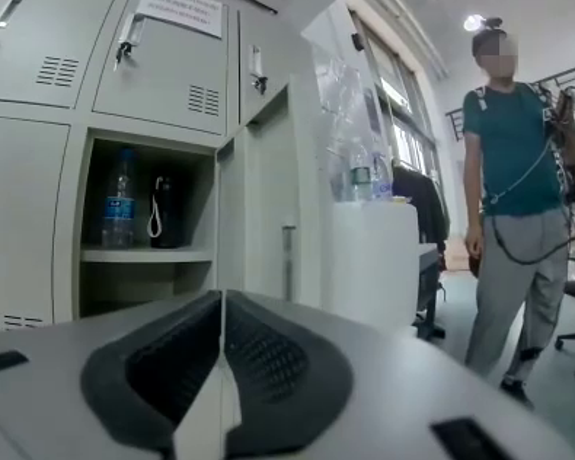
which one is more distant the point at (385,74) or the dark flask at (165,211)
point at (385,74)
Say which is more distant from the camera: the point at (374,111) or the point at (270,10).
point at (374,111)
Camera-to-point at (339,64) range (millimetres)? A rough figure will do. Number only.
842
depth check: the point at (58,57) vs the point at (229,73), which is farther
point at (229,73)
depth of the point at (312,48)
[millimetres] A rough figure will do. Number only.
632
